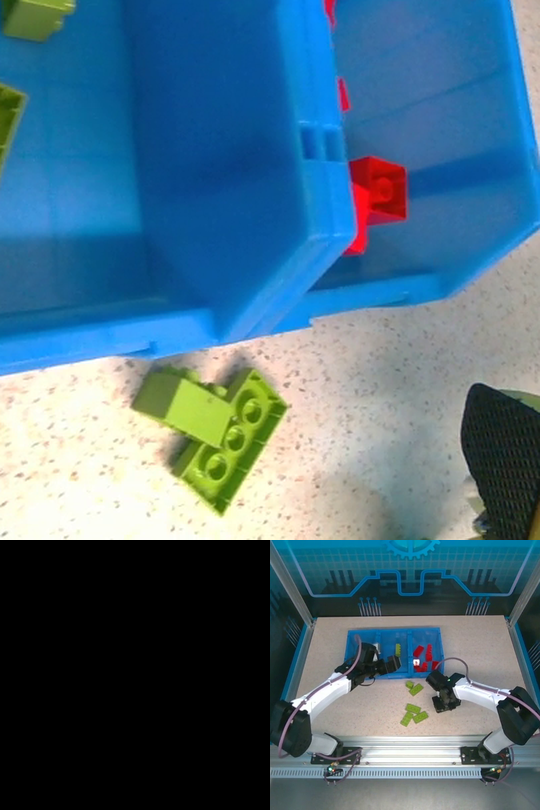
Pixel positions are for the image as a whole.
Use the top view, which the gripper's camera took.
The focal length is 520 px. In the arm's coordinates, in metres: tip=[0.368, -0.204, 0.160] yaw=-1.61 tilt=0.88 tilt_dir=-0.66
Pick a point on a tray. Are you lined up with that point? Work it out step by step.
Tray: pixel (223, 240)
Spot straight below the gripper: (48, 376)
Offset right in the picture ≈ 0.062 m
Offset up in the picture ≈ 0.050 m
Picture right, in the arm's axes = (cos(yaw), sin(yaw)) = (cos(-1.61), sin(-1.61)) = (-0.039, -0.999)
Picture up, in the arm's axes = (-sin(yaw), cos(yaw)) = (0.999, -0.039)
Move = offset right × picture right + offset up × picture up = 0.062 × (-0.039, -0.999) + 0.050 × (0.999, -0.039) = (0.048, -0.064) m
New position = tip + move = (0.368, -0.204) + (0.048, -0.064) = (0.416, -0.268) m
Distance to move = √(0.048² + (-0.064)²) = 0.080 m
Lined up (within 0.02 m)? 0.080 ≥ 0.02, so no
